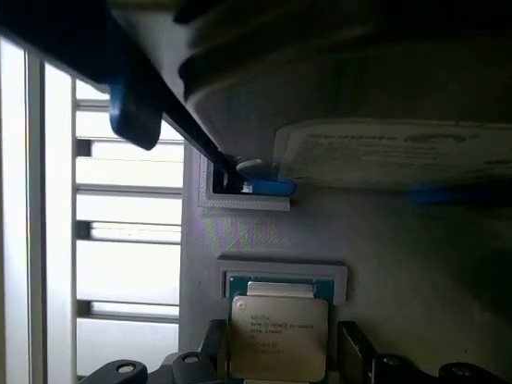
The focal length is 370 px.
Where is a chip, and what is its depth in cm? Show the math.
Location: (276, 337)
Opposite edges: (276, 380), (279, 297)
Size in pixels = sqrt((279 - 276)^2 + (380 - 297)^2) = 83 px
Physical size ≈ 3.5 cm
Depth = focal length * physical size / size in pixels = 370 * 3.5 / 83 = 15.6 cm
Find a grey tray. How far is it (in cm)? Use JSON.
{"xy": [439, 269], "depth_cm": 16.4}
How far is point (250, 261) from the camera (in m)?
0.16
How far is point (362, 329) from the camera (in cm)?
16.7
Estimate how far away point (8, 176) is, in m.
0.17
